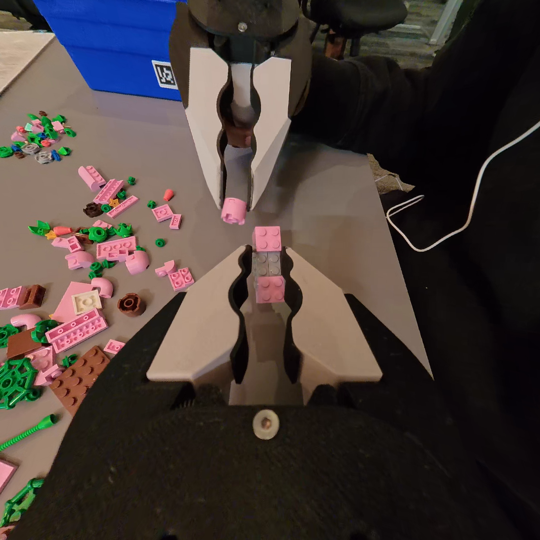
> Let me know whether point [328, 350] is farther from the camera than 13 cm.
nope
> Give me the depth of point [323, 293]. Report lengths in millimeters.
94 mm
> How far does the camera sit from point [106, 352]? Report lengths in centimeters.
15.9 cm
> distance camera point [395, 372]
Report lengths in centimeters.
6.5 cm
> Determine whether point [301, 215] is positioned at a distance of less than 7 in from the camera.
nope
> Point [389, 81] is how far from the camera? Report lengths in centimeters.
25.6 cm
